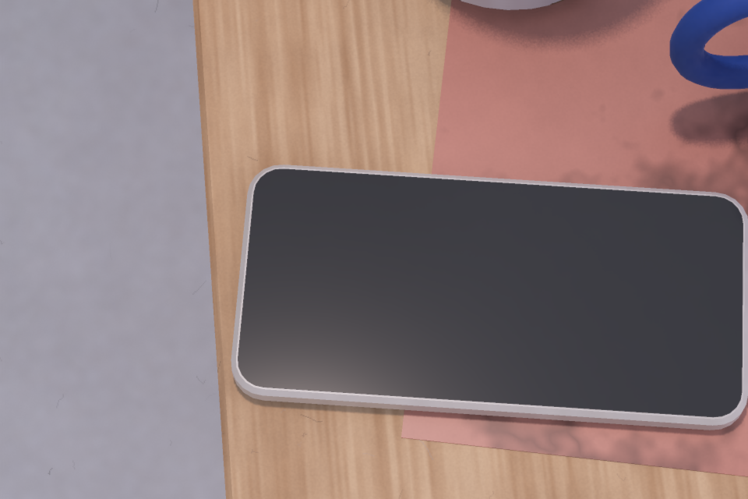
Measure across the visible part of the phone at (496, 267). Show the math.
Real span ≈ 7.3 cm
Edges: (487, 415), (502, 178)
Span in pixels = √((502 − 487)² + (415 − 178)²) = 237 px
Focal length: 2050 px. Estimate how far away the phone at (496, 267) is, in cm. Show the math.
Depth = focal length × real span ÷ span in pixels = 2050 × 7.3 ÷ 237 = 63.1 cm
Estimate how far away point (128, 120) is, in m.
1.403
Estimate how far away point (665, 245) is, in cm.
60.7
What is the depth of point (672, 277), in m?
0.604
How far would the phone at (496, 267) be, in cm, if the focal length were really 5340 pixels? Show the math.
Depth = focal length × real span ÷ span in pixels = 5340 × 7.3 ÷ 237 = 164.5 cm
